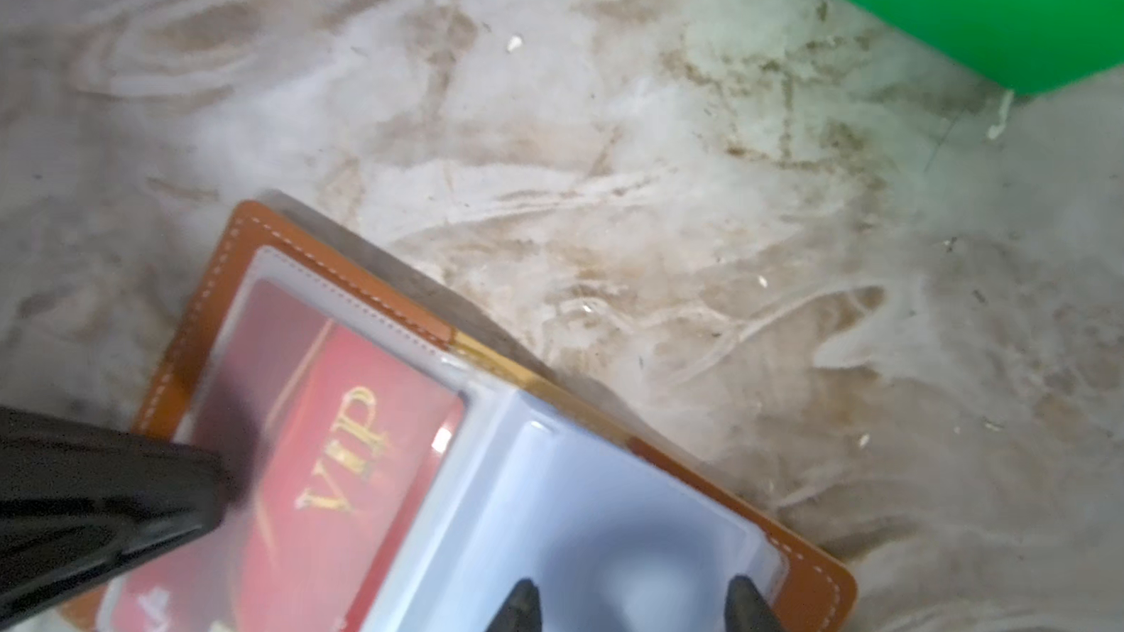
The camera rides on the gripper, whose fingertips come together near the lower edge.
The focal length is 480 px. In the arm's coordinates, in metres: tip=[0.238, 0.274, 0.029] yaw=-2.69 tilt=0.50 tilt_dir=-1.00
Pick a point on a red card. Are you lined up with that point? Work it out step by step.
Red card: at (329, 423)
Spot straight below the gripper: (639, 590)
Gap right in the picture ≈ -0.068 m
Gap up in the picture ≈ 0.032 m
Picture right, in the arm's axes = (cos(yaw), sin(yaw)) = (cos(-2.69), sin(-2.69)) = (-0.900, -0.436)
Picture up, in the arm's axes = (-sin(yaw), cos(yaw)) = (0.436, -0.900)
Move = gap right * picture right + gap up * picture up = -0.068 * (-0.900, -0.436) + 0.032 * (0.436, -0.900) = (0.075, 0.001) m
Goal = tip + move = (0.238, 0.274) + (0.075, 0.001) = (0.313, 0.275) m
Distance to move = sqrt(0.075^2 + 0.001^2) = 0.075 m
Lined up (within 0.02 m)? 0.075 >= 0.02, so no
